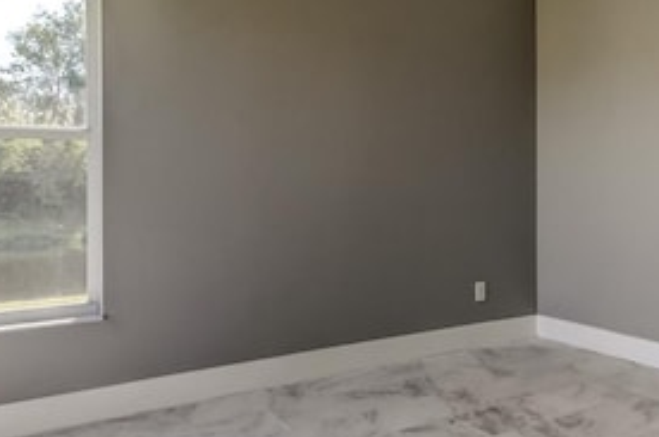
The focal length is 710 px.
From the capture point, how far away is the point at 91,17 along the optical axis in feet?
12.2

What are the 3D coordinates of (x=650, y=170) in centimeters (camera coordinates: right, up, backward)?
(190, 28, -393)

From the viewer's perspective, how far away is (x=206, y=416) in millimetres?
3674

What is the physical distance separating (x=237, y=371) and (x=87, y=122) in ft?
4.74

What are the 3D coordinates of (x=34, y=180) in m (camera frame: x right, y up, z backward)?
(-1.28, 0.19, -3.66)

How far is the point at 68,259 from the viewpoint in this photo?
3749mm

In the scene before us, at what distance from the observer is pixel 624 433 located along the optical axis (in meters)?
3.05

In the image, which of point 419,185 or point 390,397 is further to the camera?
point 419,185

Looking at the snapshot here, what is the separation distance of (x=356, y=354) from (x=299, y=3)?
203 centimetres

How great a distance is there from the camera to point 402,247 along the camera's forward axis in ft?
14.5

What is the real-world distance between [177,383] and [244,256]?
27.0 inches

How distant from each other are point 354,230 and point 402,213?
336mm

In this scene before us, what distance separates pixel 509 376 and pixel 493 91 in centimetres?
186

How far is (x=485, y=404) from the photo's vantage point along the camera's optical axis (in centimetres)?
357

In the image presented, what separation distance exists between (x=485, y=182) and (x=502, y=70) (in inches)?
30.7

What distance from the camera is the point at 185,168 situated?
12.7 feet

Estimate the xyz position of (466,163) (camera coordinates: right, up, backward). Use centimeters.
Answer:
(91, 36, -458)

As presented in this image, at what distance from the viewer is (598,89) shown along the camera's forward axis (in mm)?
4266

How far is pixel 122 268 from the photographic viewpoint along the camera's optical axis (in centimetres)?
376

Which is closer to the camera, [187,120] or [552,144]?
[187,120]

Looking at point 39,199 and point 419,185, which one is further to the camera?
point 419,185
